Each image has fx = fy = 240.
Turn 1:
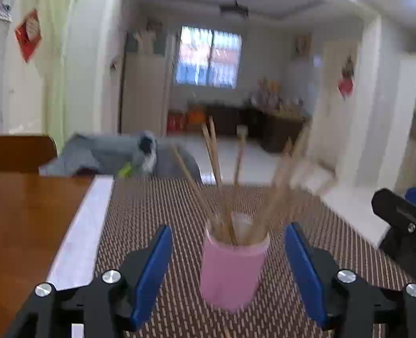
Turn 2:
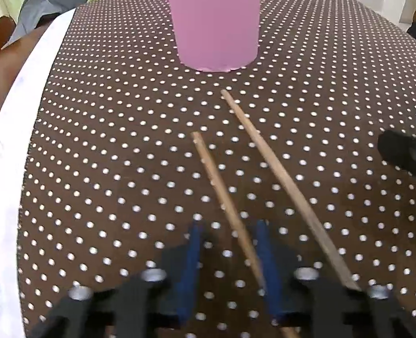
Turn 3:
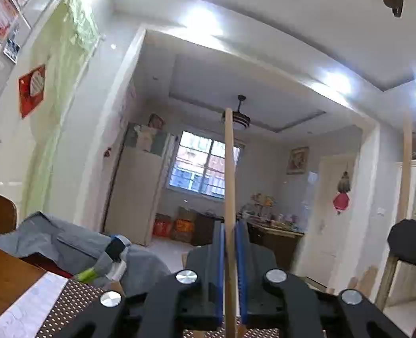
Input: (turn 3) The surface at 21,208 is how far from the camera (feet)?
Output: 5.1
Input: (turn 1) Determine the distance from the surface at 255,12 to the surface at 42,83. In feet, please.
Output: 12.8
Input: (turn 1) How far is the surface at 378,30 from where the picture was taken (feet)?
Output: 6.9
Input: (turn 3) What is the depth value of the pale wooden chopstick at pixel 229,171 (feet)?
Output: 0.5
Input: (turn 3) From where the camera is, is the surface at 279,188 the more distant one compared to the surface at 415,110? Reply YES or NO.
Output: YES
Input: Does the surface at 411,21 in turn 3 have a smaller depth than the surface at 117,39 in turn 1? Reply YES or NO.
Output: YES
